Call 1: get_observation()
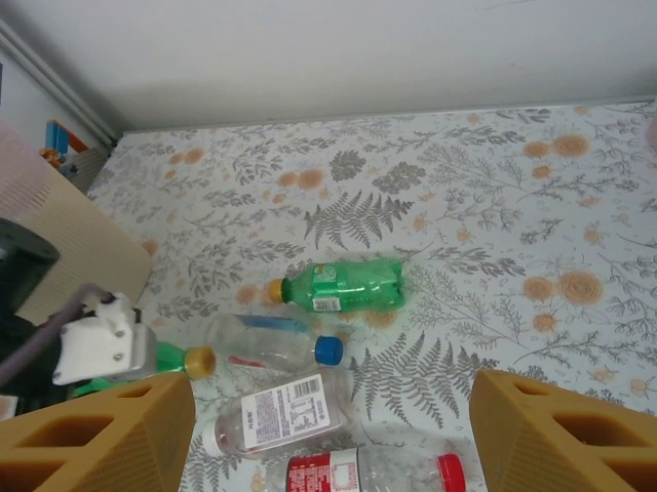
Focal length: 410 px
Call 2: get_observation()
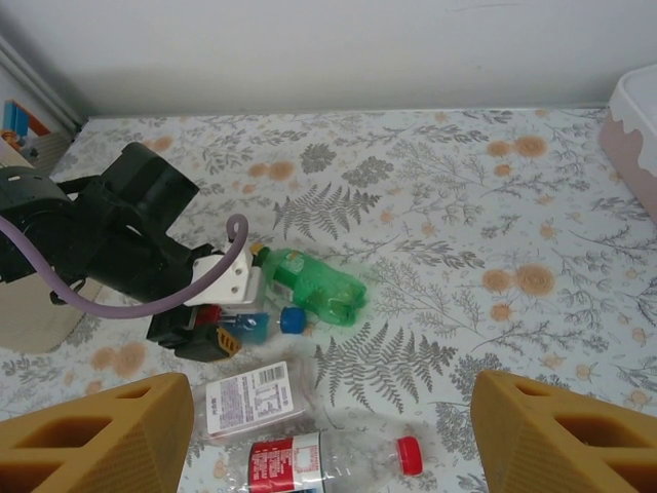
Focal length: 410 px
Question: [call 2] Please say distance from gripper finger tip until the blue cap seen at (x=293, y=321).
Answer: 37.2cm

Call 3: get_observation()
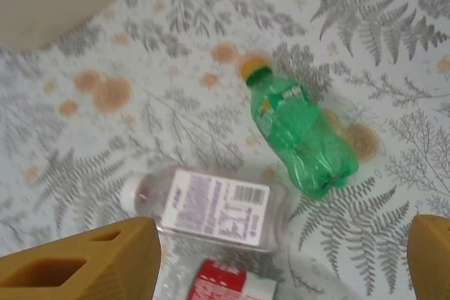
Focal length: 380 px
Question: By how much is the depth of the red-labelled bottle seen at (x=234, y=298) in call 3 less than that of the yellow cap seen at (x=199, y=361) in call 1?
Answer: 12.8cm

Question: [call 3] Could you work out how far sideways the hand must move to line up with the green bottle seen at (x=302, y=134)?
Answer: right 1.8cm

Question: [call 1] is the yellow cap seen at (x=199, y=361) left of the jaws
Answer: yes

